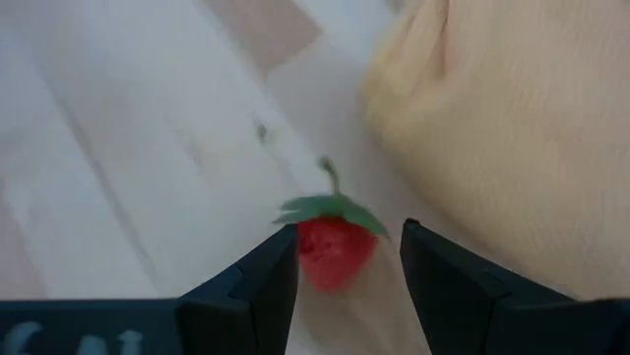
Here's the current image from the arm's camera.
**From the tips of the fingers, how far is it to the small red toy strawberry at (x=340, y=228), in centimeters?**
around 1.3 cm

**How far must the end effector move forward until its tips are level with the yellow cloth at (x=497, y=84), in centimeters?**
around 2.8 cm

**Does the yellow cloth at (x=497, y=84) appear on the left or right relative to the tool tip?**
right

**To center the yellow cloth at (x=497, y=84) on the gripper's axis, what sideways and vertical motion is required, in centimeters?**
right 5.7 cm and up 4.9 cm

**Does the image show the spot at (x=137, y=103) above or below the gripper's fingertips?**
above

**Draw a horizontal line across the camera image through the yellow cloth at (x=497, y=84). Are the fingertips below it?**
yes

